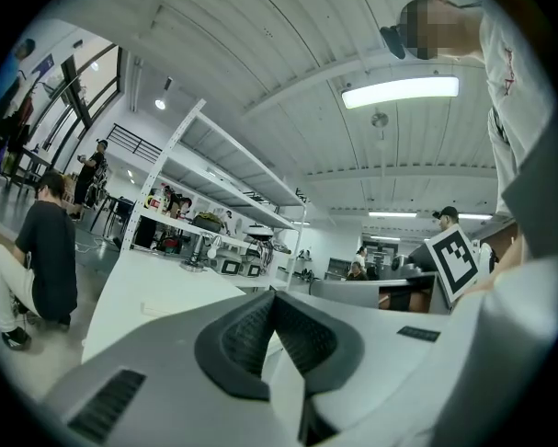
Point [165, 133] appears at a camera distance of 4.25 meters.
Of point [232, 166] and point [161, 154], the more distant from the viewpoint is point [232, 166].
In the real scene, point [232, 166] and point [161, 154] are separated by 0.92 meters, point to point.
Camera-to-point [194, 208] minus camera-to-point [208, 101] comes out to 3.91 meters.
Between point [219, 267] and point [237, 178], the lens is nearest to point [219, 267].
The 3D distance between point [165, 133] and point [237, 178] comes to 5.96 meters.
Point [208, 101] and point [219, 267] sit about 2.09 meters from each other.
